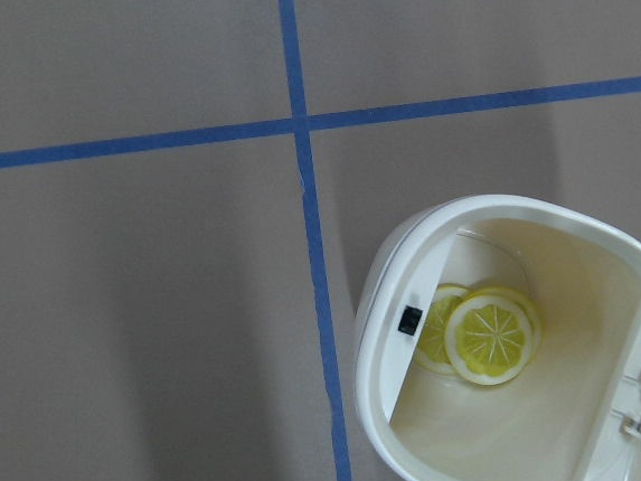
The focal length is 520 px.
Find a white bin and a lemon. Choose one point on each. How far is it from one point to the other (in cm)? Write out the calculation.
White bin: pixel (605, 421), depth ~ 22.5 cm
Lemon: pixel (431, 355), depth ~ 34.3 cm
Difference in the image plane ~ 6.0 cm
Depth difference = 34.3 - 22.5 = 11.8 cm
Straight-line distance = sqrt(difference in the image plane**2 + depth difference**2) = sqrt(6.0**2 + 11.8**2) = 13.2 cm
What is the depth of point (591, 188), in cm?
34.9
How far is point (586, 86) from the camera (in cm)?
34.7
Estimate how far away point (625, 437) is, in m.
0.22
